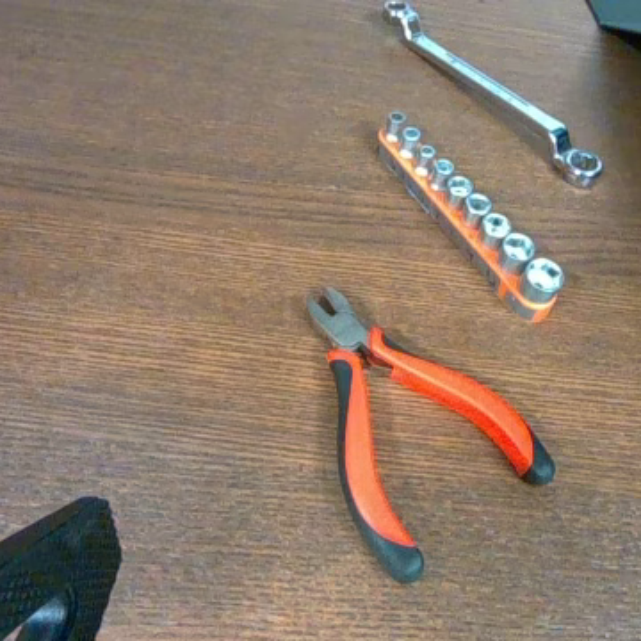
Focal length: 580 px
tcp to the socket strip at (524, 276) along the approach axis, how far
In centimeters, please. 14.5 cm.
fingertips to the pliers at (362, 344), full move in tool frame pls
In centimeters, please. Left: 1.1 cm, down: 3.0 cm, forward: 11.9 cm.
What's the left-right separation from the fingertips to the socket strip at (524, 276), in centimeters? Right: 5.3 cm.
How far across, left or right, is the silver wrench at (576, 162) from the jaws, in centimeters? Right: 9.2 cm.
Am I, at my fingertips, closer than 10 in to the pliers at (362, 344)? Yep.
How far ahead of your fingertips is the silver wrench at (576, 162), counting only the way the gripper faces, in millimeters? 224 mm.
